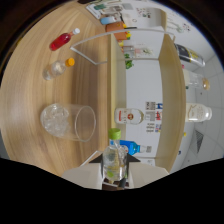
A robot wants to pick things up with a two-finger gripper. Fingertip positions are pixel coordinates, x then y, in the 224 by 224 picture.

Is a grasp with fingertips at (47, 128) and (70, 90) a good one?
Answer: No

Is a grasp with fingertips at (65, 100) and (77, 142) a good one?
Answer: Yes

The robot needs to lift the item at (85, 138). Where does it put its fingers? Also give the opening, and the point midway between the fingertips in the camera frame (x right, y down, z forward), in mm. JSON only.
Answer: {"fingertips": [[71, 144], [76, 100]], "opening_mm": 85, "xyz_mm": [-70, 18, 147]}

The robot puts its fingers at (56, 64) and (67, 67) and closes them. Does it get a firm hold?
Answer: Yes

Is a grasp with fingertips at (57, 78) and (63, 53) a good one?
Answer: Yes

